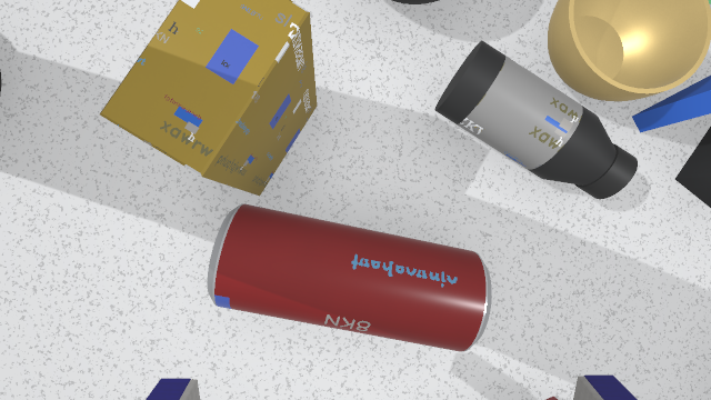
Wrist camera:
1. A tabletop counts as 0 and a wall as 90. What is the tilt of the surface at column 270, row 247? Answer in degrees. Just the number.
22
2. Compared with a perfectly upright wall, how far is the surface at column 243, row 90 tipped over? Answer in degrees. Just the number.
90
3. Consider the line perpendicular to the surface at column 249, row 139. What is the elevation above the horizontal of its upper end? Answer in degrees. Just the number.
0
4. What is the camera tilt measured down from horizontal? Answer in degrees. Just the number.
85
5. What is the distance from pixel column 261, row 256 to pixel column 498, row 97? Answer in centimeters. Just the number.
14.2
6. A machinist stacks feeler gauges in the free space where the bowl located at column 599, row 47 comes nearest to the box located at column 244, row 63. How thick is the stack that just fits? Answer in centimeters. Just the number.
13.7
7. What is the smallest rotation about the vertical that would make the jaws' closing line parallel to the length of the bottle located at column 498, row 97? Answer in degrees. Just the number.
32
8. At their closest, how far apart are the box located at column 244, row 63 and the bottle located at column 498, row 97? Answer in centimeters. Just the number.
6.9
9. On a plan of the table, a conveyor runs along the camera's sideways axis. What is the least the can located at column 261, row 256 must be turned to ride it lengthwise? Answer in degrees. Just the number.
12
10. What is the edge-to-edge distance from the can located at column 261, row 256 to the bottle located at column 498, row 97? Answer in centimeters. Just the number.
5.9
